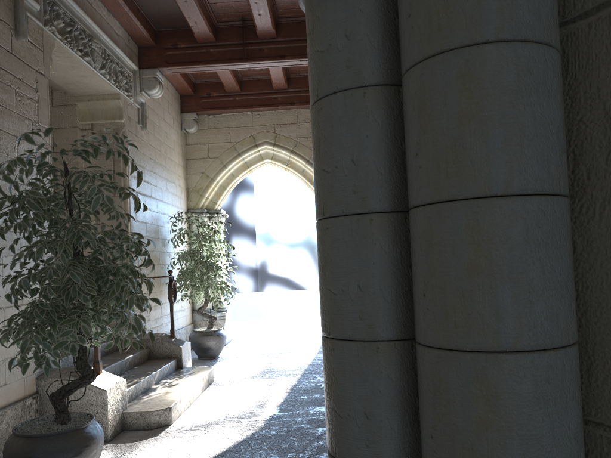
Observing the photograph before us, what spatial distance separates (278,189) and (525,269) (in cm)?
787

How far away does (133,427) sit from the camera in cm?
325

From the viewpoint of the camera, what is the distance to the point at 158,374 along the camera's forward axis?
409cm

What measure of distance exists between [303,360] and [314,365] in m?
0.30

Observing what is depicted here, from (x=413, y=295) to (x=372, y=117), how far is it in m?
0.33

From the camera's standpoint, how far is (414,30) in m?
0.86

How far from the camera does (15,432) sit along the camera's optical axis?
2.23m

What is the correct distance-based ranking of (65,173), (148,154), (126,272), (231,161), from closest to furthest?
(65,173)
(126,272)
(148,154)
(231,161)

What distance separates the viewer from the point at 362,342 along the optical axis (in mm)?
964

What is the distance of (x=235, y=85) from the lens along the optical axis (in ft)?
20.8

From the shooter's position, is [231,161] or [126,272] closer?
[126,272]

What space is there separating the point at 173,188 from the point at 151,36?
5.67 feet

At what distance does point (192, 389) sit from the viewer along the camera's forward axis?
3.86m

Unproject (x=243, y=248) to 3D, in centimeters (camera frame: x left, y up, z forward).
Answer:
(100, 8, 855)

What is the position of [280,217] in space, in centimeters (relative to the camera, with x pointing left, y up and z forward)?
(41, 58, 854)

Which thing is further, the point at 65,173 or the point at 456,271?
the point at 65,173

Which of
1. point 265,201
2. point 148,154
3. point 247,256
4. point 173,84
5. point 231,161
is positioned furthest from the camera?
point 247,256

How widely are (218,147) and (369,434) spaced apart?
6.12 metres

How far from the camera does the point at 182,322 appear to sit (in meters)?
6.21

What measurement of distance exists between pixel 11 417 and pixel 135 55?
11.7 ft

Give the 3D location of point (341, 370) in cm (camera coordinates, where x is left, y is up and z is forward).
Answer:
(-7, -22, 99)

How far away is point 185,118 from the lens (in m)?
6.58
